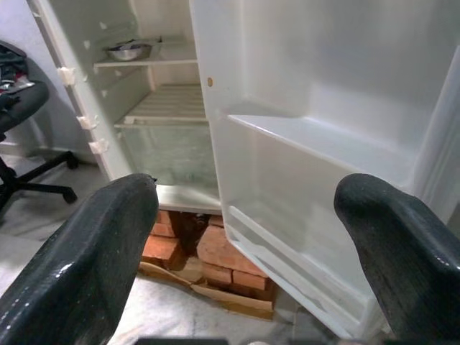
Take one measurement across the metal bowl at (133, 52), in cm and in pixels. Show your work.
Real size ≈ 11.7 cm
Edges: (108, 55), (151, 50)
Size in the image = sqrt((151 - 108)^2 + (55 - 50)^2) = 43 px
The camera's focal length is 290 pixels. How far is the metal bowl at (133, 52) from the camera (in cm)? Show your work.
Depth = focal length * real size / size in the image = 290 * 11.7 / 43 = 78.9 cm
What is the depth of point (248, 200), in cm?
60.4
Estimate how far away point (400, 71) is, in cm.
31.8
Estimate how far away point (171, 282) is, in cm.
95.6
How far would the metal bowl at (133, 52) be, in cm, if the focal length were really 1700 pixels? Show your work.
Depth = focal length * real size / size in the image = 1700 * 11.7 / 43 = 462.6 cm
